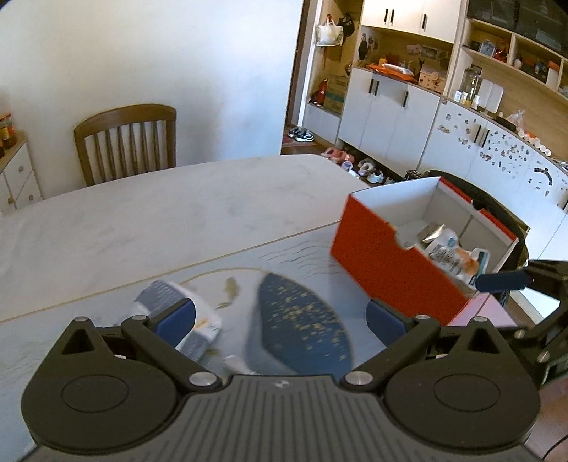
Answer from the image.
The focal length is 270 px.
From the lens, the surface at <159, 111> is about 927 millimetres away.
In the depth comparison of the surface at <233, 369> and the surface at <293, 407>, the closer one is the surface at <293, 407>.
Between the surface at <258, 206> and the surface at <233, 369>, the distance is 308 millimetres.
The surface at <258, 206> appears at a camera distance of 487 millimetres.
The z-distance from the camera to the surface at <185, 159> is 1196 millimetres.
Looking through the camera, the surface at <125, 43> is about 699 millimetres away.
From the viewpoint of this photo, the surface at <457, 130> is 1520 millimetres away.
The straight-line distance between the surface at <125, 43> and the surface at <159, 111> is 349 millimetres.
